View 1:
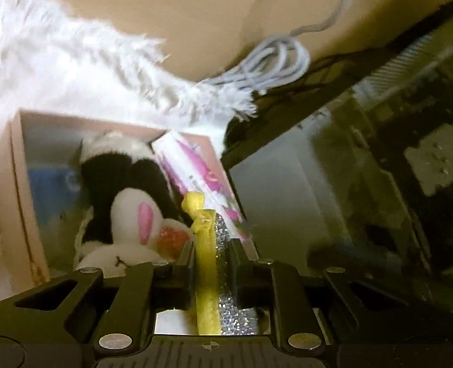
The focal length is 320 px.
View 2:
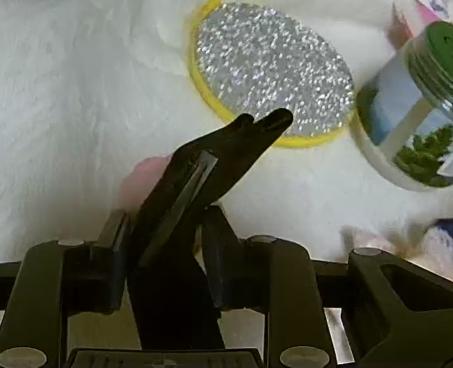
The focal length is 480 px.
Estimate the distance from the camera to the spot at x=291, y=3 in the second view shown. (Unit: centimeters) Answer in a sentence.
The camera is 34.1cm from the spot at x=291, y=3 in the second view shown.
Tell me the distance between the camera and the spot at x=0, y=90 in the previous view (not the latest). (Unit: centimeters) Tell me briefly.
Roughly 19.9cm.
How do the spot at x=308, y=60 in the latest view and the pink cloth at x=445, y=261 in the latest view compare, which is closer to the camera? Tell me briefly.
The pink cloth at x=445, y=261 in the latest view.
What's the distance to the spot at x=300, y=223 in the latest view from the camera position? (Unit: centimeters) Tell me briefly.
24.6cm from the camera.
